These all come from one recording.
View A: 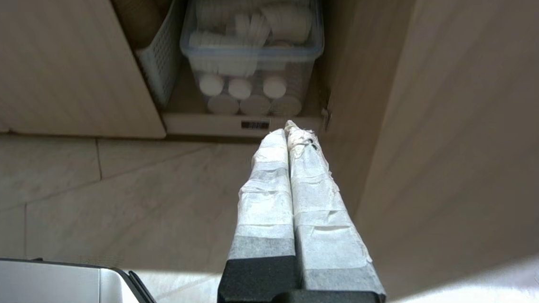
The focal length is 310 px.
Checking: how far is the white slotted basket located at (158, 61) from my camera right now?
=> 71.7 cm
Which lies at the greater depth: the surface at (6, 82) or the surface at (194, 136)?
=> the surface at (194, 136)
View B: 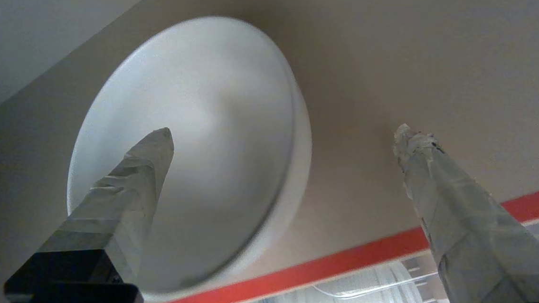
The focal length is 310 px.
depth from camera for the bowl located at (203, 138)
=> 15.8 cm
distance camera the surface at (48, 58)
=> 32.5 cm
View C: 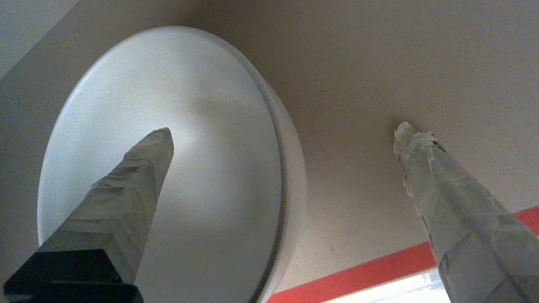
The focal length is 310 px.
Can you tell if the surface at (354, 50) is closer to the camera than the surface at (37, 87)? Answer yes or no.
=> yes
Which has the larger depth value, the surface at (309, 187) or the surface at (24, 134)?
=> the surface at (24, 134)
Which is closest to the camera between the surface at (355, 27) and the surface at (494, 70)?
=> the surface at (494, 70)
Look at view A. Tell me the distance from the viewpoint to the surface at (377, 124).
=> 44.3 cm
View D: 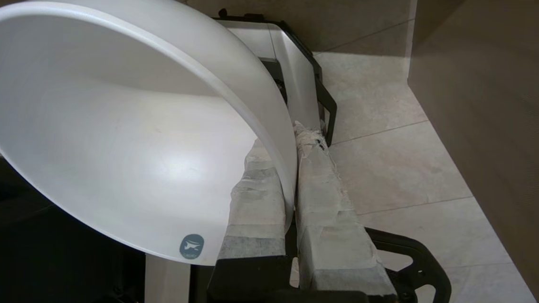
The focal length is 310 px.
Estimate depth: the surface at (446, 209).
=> 117.5 cm
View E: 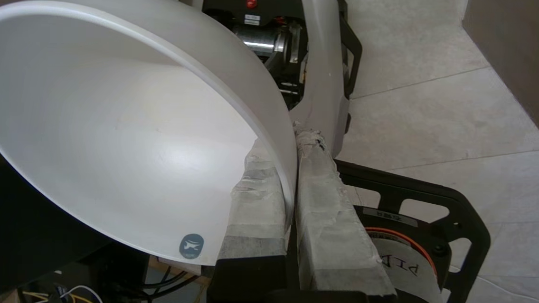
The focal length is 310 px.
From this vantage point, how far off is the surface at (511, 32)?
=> 53.7 cm
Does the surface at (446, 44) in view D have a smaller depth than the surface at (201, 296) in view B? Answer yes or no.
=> no
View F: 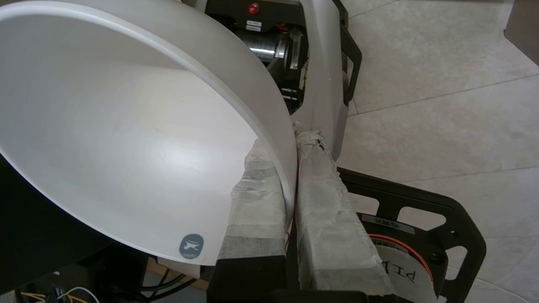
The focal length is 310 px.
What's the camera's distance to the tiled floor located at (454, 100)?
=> 101.1 cm
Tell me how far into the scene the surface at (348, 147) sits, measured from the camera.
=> 124.0 cm
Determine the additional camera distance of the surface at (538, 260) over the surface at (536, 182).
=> 18.3 cm
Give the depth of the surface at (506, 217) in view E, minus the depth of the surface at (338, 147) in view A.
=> 58.2 cm
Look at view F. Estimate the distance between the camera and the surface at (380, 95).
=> 108.2 cm
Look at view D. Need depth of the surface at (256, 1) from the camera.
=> 102.5 cm
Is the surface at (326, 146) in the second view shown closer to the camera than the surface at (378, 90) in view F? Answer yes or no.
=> yes
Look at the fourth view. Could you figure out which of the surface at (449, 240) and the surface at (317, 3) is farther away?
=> the surface at (449, 240)
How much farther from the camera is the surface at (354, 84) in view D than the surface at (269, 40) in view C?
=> 87.8 cm
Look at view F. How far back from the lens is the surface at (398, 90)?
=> 105.2 cm
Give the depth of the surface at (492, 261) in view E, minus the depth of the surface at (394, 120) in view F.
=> 24.8 cm
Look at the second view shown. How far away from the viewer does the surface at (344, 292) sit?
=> 32.8 cm
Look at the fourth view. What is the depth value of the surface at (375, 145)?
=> 113.2 cm
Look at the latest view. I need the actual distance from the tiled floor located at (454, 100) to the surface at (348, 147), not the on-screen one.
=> 40.0 cm
